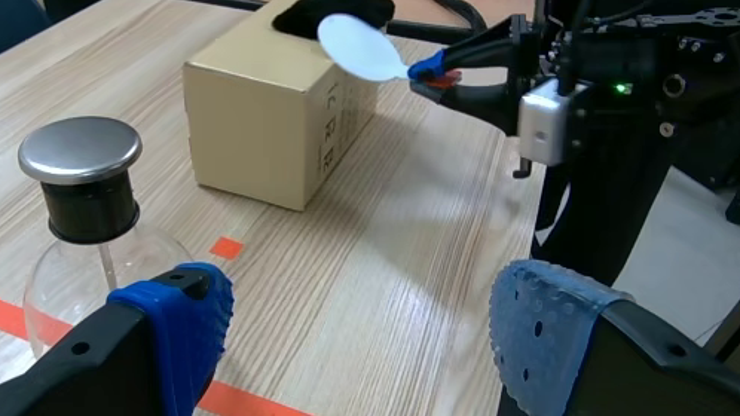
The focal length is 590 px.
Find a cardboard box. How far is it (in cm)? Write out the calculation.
Location: (275, 115)
Edge pixels: (214, 42), (324, 180)
Span in the image = sqrt((324 - 214)^2 + (180 - 42)^2) = 176 px
True span ≈ 13.3 cm
Depth = focal length * true span / span in the image = 590 * 13.3 / 176 = 44.6 cm
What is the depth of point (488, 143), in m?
0.54
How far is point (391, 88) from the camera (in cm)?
61.1
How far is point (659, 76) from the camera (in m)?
0.39
